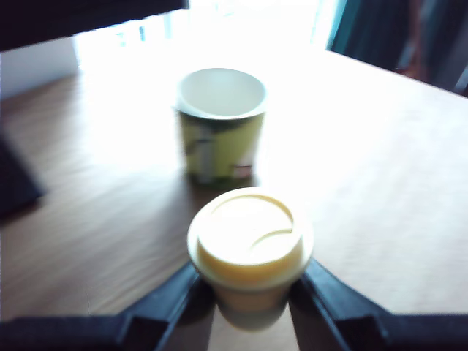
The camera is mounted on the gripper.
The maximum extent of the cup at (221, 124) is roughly 10.0 centimeters.
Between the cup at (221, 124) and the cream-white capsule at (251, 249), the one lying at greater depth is the cup.
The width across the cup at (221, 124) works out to 6.3 centimeters.
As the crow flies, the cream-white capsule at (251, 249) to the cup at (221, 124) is 16.2 centimeters.
